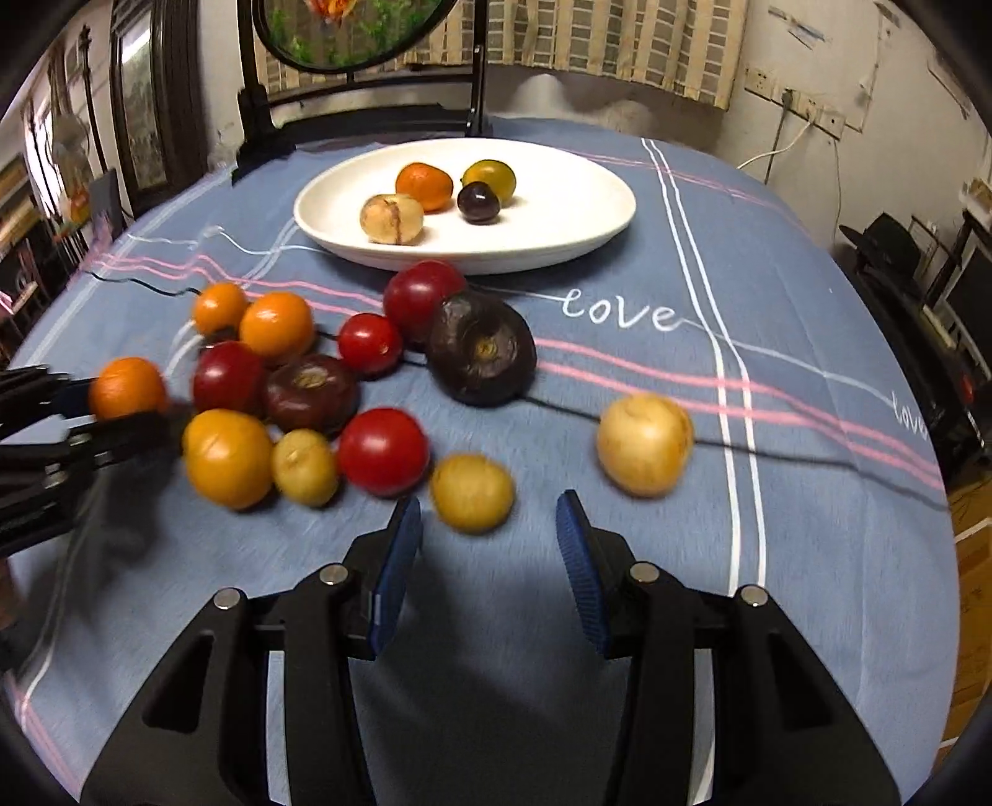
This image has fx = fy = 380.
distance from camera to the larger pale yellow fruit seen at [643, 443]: 4.7 inches
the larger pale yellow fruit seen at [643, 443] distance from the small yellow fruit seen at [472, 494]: 2.3 inches
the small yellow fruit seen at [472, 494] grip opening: 1.1 inches
